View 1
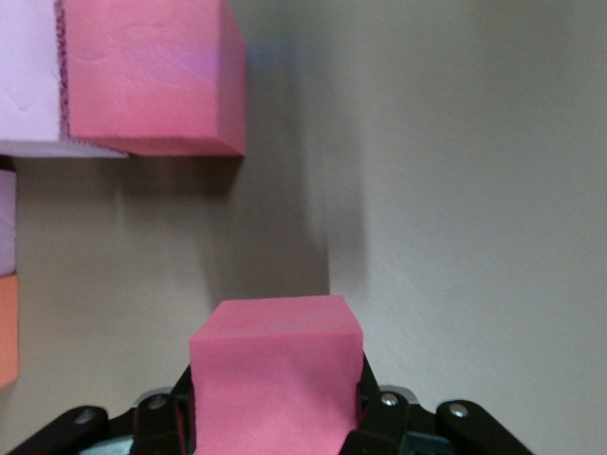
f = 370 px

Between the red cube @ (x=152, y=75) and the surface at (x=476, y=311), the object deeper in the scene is the surface at (x=476, y=311).
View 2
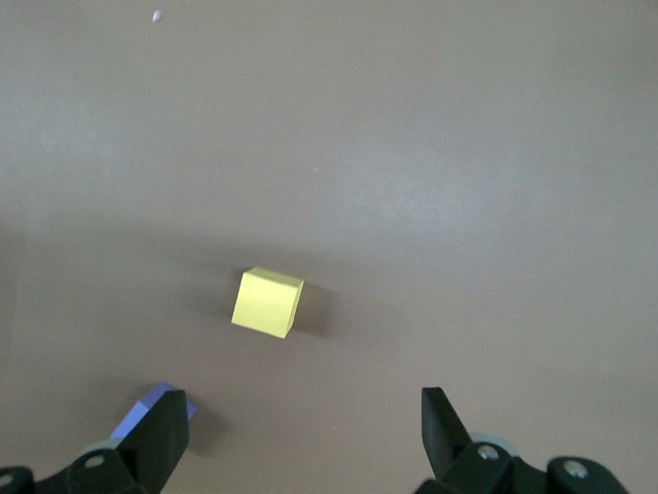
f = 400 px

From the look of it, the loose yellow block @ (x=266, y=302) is four hundred forty-four millimetres from the camera.
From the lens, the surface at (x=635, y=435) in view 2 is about four hundred ninety-two millimetres away.
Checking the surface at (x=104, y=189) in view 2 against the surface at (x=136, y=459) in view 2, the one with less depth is the surface at (x=136, y=459) in view 2.
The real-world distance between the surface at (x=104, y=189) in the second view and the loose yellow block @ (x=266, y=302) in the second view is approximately two hundred sixty-two millimetres.
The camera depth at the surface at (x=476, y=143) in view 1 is two hundred one millimetres.
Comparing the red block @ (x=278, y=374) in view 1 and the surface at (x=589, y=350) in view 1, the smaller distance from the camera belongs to the red block @ (x=278, y=374) in view 1.
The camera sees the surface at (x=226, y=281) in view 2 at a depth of five hundred three millimetres.
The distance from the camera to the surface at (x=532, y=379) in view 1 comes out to two hundred eleven millimetres.
